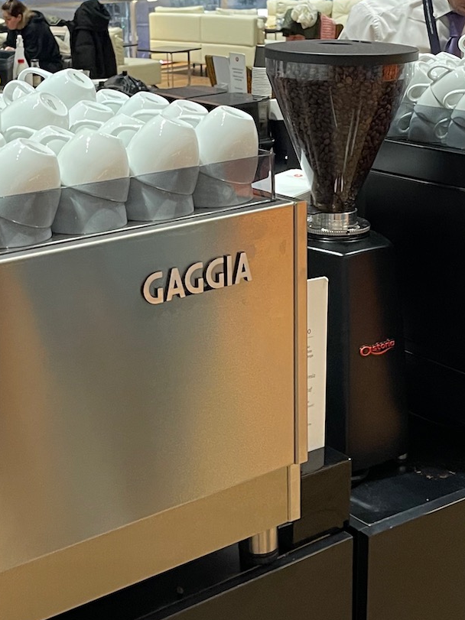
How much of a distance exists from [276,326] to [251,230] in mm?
112

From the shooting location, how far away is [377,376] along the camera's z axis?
4.65ft

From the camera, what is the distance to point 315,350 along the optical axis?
50.0 inches

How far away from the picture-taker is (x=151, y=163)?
1.01 metres

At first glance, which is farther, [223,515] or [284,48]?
[284,48]

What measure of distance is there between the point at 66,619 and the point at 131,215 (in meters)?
0.45

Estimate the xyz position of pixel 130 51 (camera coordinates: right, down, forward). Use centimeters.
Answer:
(-142, -361, 1508)

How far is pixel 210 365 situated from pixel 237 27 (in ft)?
43.5

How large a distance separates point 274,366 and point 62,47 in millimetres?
12186

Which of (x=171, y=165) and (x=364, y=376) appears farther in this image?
(x=364, y=376)

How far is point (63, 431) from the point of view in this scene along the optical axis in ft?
3.15

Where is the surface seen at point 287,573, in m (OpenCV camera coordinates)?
(0.06, 0.30, 1.26)

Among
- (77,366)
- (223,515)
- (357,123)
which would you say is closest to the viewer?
(77,366)

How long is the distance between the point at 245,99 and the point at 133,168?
2.08 feet

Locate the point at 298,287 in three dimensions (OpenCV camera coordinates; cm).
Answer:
(7, -2, 112)

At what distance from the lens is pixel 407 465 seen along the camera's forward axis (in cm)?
153

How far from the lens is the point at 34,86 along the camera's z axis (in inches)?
50.6

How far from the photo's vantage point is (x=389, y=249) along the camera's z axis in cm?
138

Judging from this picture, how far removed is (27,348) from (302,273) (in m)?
0.33

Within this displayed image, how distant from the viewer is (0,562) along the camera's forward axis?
3.15 feet

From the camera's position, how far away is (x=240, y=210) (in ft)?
3.46

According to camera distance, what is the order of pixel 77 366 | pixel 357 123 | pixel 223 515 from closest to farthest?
pixel 77 366
pixel 223 515
pixel 357 123

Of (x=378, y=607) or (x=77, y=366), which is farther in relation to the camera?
(x=378, y=607)
